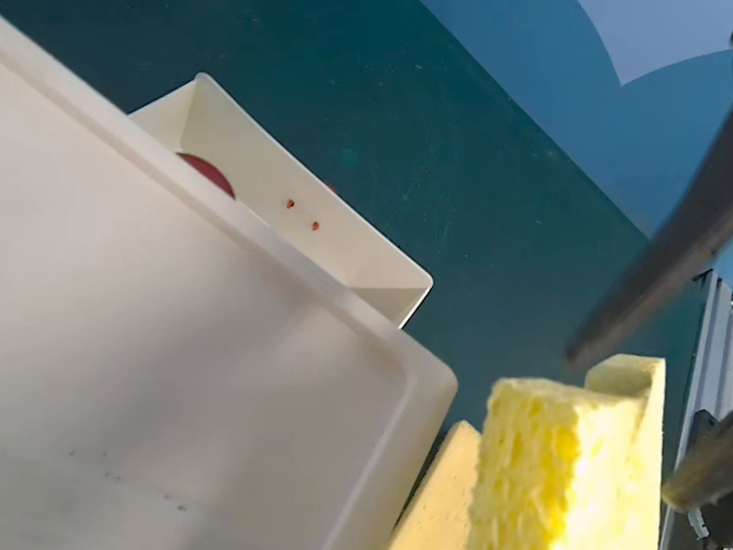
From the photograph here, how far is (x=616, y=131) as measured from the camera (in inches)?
23.41

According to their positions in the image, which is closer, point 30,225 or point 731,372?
point 30,225

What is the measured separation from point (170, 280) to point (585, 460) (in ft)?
0.33

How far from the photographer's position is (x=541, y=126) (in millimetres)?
638

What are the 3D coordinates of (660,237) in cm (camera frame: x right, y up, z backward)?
(6.1, 0.7, -10.7)

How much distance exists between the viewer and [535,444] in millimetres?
80

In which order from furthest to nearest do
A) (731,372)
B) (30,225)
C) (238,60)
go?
(731,372)
(238,60)
(30,225)

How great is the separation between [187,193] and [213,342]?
0.117 ft

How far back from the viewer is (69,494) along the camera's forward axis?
4.76 inches

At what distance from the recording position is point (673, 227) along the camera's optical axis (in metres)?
0.10

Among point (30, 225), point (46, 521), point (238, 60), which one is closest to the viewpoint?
point (46, 521)

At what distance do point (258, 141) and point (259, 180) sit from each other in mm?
29

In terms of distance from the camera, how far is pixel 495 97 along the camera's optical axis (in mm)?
587

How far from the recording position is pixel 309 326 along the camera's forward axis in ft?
0.49

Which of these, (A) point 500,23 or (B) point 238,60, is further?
(A) point 500,23

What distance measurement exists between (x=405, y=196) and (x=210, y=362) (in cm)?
35.3

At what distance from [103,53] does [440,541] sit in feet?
1.18

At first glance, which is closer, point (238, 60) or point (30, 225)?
point (30, 225)

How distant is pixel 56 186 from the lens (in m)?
0.14

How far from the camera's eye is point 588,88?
585 mm

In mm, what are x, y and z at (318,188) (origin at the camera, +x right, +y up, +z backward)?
(-25, 49, -369)

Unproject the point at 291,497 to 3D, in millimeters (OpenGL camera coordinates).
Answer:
(-15, -46, -134)

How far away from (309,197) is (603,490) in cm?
31.2
